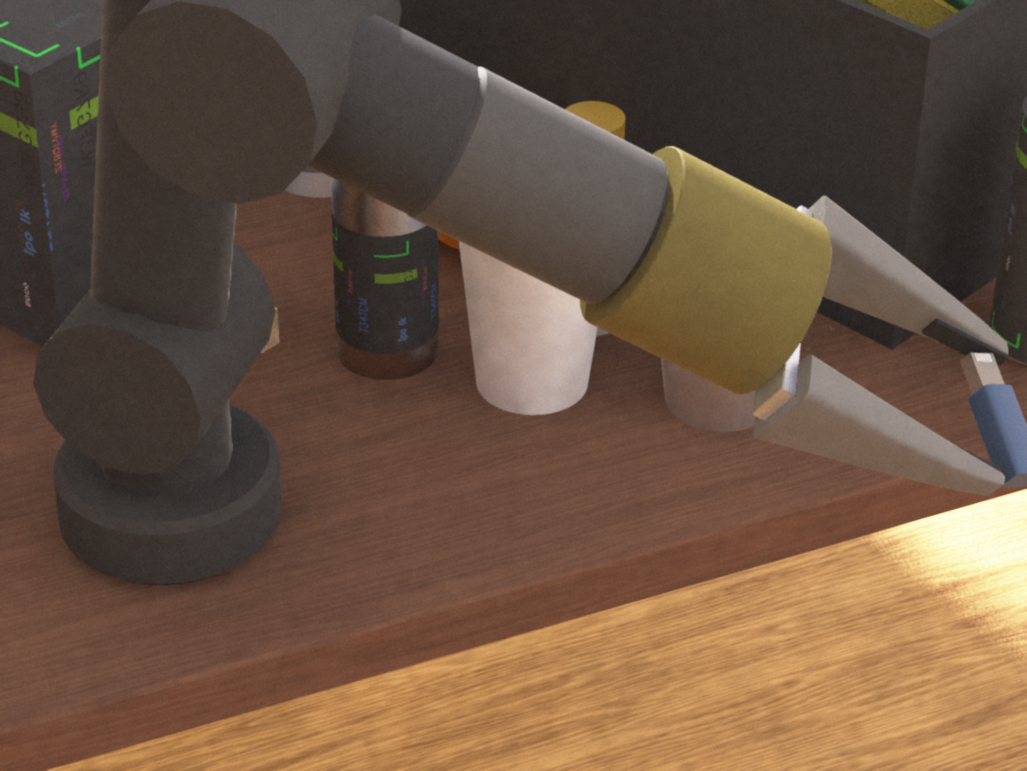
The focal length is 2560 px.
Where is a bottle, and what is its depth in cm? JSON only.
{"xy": [383, 287], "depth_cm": 118.3}
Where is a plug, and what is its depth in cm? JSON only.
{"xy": [997, 417], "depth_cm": 95.5}
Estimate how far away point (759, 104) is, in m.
1.23
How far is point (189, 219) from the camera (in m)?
1.00
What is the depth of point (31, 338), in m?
1.23
